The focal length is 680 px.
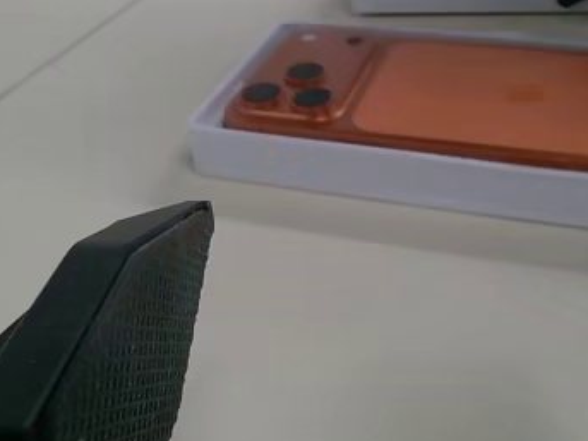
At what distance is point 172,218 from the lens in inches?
3.64

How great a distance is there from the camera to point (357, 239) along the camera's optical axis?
21.5 centimetres

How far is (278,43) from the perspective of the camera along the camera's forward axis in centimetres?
28.1

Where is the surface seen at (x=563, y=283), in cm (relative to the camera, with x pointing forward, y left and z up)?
(18.7, -7.6, -1.8)

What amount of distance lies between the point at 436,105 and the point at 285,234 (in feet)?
0.228

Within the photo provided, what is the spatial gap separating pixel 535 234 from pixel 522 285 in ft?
0.080

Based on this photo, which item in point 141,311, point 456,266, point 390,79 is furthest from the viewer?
point 390,79

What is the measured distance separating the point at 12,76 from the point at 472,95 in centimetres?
21.3

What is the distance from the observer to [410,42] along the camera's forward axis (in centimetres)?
27.2

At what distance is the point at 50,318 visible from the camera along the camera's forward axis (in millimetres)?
69

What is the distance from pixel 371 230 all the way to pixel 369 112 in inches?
1.71

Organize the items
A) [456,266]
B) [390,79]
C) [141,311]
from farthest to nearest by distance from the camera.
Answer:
[390,79]
[456,266]
[141,311]

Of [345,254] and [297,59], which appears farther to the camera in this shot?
[297,59]

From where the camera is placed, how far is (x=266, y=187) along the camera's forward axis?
243mm

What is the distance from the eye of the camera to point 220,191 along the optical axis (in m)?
0.244

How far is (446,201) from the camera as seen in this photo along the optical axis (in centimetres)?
21.9

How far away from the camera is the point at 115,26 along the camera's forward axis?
0.358 metres

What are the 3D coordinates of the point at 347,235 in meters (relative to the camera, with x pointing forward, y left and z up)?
(0.216, -0.017, -0.005)

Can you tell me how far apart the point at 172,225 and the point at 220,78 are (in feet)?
0.745

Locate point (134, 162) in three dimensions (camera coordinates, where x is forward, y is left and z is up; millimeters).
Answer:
(262, 59, 22)

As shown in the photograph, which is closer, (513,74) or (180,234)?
(180,234)

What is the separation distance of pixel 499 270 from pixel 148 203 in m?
0.121
